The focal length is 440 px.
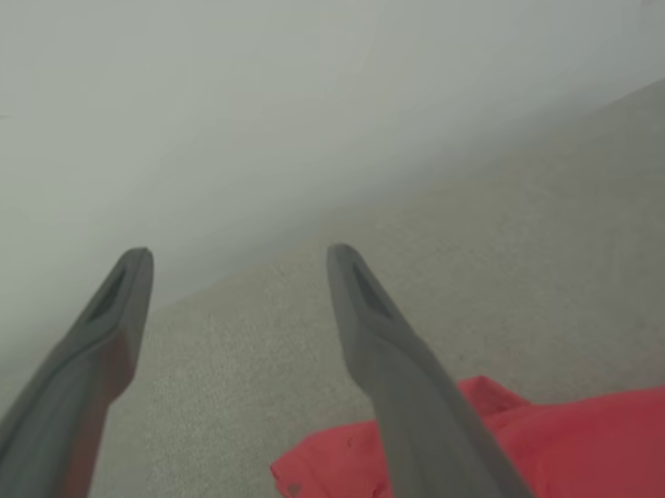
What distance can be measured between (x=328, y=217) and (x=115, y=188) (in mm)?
284

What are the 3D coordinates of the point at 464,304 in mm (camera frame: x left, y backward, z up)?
(-98, -352, -41)

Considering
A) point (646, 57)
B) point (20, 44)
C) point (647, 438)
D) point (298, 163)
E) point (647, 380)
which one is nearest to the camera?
point (647, 438)

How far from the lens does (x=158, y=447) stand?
0.287 metres

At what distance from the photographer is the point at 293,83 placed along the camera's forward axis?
1.584 ft

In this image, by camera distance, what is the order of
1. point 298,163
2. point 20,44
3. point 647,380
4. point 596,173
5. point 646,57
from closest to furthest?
point 647,380 < point 20,44 < point 596,173 < point 298,163 < point 646,57

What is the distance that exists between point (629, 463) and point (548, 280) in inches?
6.04

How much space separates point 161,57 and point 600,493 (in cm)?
45.6

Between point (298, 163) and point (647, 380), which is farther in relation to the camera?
point (298, 163)

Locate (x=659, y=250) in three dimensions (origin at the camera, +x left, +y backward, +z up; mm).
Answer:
(-248, -371, 0)

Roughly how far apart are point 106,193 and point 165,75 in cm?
14.6

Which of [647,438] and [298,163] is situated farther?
[298,163]

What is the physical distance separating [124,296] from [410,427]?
0.191ft

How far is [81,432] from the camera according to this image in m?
0.063

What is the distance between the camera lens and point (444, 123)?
0.620m

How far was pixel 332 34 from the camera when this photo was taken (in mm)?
473

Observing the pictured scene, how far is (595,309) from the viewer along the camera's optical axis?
335 mm

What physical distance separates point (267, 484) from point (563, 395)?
18.6cm

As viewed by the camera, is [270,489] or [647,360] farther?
[647,360]

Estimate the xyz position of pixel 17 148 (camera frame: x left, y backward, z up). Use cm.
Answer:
(30.9, -38.4, 9.9)

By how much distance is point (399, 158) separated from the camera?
61.7 cm

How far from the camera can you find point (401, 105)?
1.867 feet

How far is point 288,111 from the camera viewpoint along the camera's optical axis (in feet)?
1.640
